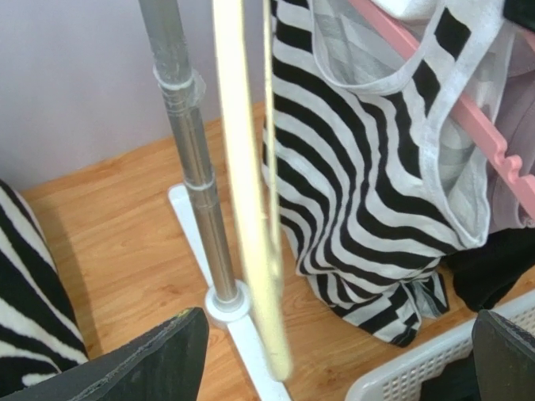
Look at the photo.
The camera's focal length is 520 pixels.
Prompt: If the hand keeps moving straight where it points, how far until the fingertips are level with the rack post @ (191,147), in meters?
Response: 0.214 metres.

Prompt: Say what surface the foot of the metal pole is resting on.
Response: the wood-look floor

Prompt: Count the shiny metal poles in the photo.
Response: There is one shiny metal pole.

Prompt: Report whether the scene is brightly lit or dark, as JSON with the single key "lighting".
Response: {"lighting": "bright"}

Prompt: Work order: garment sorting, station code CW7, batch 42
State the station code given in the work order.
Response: CW7

